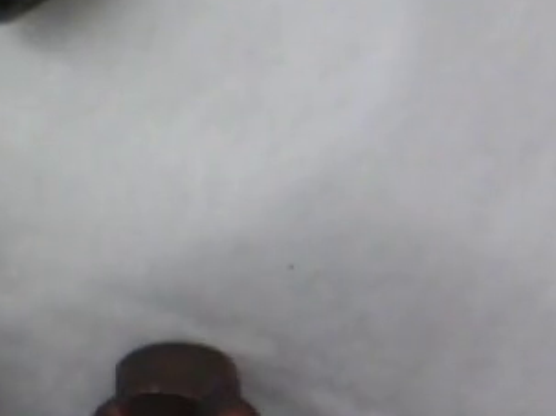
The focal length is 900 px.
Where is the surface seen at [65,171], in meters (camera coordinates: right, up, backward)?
(-0.025, 0.004, -0.103)

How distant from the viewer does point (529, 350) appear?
0.392 ft

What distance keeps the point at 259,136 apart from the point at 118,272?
24 millimetres

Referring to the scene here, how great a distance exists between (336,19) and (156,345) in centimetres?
4.4

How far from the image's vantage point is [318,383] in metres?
0.115

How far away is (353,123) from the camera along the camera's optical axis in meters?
0.109

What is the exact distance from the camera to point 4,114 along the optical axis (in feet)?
0.331

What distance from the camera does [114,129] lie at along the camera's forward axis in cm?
10.4

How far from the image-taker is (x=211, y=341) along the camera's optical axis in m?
0.111

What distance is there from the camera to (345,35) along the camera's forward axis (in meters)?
0.107

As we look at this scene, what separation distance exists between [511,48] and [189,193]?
0.042 m

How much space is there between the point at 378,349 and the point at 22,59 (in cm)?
5.7

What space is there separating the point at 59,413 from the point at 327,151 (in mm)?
46

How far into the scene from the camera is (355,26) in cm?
10.7

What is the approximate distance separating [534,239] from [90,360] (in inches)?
2.25

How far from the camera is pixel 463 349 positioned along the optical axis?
118 millimetres

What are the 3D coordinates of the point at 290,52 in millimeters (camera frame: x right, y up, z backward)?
(1, 18, -106)

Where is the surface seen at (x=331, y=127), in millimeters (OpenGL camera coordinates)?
(6, 10, -109)
